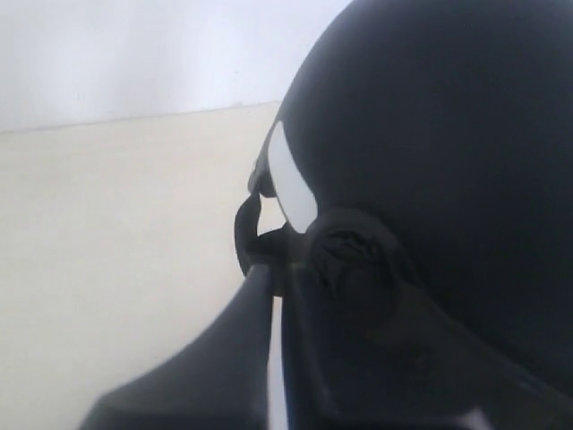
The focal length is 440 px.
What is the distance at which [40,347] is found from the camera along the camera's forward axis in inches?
15.71

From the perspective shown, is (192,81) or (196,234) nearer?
(196,234)

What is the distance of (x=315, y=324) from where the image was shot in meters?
0.083

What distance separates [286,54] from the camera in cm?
72.1

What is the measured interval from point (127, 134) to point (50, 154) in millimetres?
102

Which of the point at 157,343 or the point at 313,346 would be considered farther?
the point at 157,343

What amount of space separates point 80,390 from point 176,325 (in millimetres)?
98

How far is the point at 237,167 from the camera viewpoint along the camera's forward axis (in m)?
0.620

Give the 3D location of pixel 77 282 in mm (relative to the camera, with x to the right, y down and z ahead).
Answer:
(-210, 89, 451)

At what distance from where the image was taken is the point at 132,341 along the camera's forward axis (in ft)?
1.383

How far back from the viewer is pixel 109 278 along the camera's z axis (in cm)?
46.3

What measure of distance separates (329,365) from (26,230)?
0.504m

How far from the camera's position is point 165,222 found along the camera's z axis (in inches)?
20.88

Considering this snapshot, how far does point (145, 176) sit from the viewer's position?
0.575 metres

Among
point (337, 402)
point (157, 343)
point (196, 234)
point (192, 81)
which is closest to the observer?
point (337, 402)

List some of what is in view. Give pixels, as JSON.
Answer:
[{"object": "white sticker", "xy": [292, 178]}, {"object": "helmet", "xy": [447, 135]}]

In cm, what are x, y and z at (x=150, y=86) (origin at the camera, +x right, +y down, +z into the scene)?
(-19.9, -16.2, 65.9)

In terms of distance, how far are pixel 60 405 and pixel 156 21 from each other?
0.465 meters
